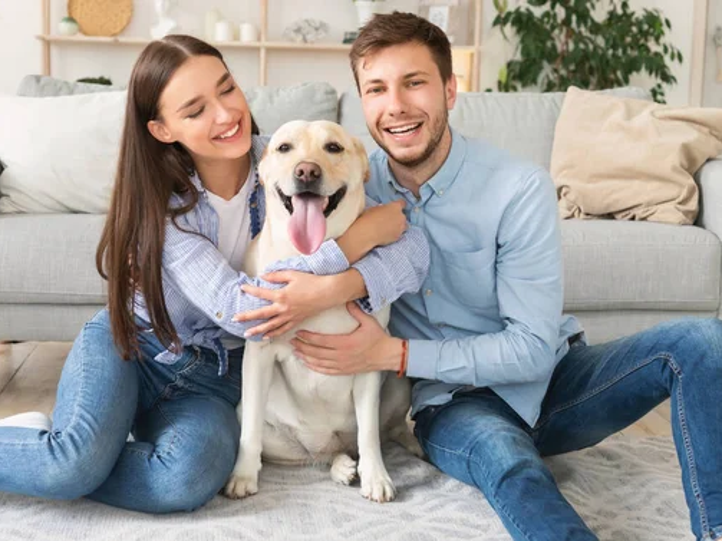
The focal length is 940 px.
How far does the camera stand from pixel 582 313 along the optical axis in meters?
2.71

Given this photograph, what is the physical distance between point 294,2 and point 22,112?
9.23 feet

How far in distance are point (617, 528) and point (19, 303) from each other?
1701 millimetres

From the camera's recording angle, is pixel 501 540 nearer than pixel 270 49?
Yes

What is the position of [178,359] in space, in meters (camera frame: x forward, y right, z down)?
(1.86, -0.36, 0.18)

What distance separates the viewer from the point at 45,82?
10.6ft

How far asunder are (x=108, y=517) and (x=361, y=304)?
61cm

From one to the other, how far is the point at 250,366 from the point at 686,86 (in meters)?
4.73

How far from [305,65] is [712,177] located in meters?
3.17

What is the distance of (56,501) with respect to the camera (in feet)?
5.78

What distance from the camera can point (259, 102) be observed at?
3.15 m

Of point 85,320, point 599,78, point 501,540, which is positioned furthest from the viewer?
point 599,78

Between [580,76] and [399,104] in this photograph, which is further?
[580,76]

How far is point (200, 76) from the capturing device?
1793 mm

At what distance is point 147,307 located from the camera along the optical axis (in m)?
1.77

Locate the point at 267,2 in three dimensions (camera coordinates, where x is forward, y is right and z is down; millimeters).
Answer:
(5366, -535, -1539)

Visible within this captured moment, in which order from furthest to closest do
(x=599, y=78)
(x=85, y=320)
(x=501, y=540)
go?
(x=599, y=78)
(x=85, y=320)
(x=501, y=540)

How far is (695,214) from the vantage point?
115 inches

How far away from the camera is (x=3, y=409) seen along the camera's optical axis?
8.33 feet

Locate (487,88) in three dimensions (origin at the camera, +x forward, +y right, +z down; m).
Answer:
(5.63, 0.76, -1.09)

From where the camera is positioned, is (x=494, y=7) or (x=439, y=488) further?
(x=494, y=7)

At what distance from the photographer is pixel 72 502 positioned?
5.79 ft

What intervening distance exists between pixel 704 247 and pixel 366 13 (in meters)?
3.10
